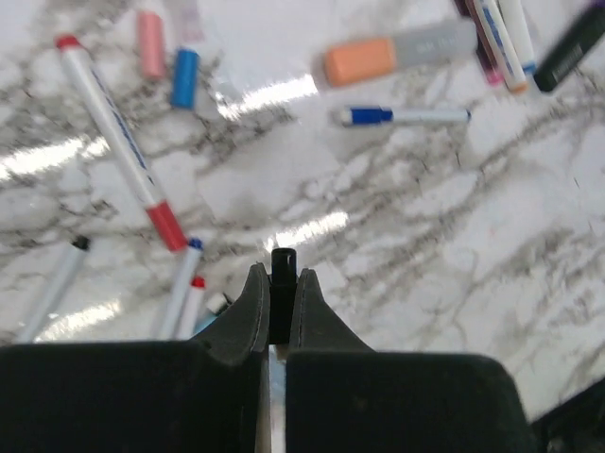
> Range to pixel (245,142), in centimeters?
Close to 23.0cm.
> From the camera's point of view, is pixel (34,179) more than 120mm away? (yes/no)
Yes
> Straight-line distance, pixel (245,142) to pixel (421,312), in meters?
Close to 0.202m.
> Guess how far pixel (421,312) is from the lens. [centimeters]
Around 31.3cm.
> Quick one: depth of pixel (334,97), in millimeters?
The camera is 244mm from pixel (334,97).
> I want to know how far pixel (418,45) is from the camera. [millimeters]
Roughly 241mm.
